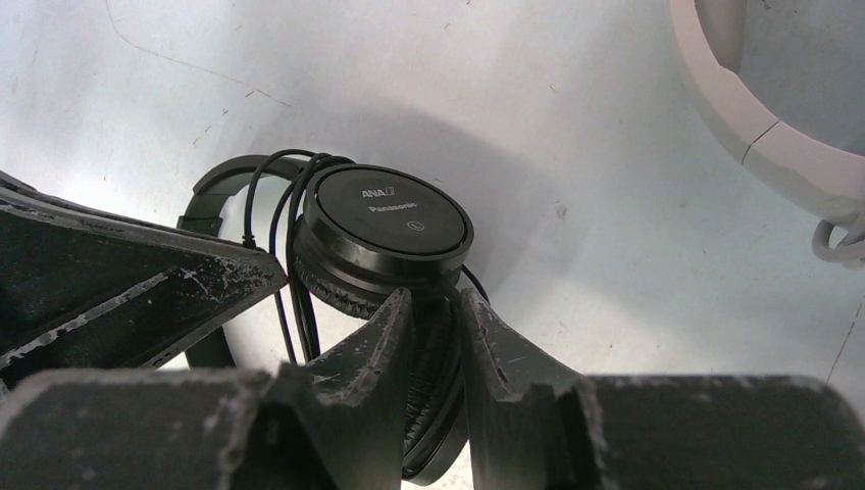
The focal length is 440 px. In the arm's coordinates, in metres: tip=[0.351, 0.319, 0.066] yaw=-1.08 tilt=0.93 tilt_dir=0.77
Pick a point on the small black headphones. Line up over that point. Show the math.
Small black headphones: pixel (379, 235)
Where the gripper would land: (437, 297)
Offset right in the picture ~ -0.019 m
Offset up in the picture ~ 0.022 m
Picture right, in the arm's axes = (cos(yaw), sin(yaw)) = (cos(-1.08), sin(-1.08)) = (0.471, -0.882)
Picture up, in the arm's axes = (-sin(yaw), cos(yaw)) = (0.882, 0.471)
Move = offset right * picture right + offset up * picture up = -0.019 * (0.471, -0.882) + 0.022 * (0.882, 0.471) = (0.010, 0.027) m
New position = tip + move = (0.351, 0.319) + (0.010, 0.027) = (0.361, 0.346) m
Length of the move = sqrt(0.010**2 + 0.027**2) = 0.029 m
Lined up to begin with (within 0.02 m)? 0.029 >= 0.02, so no
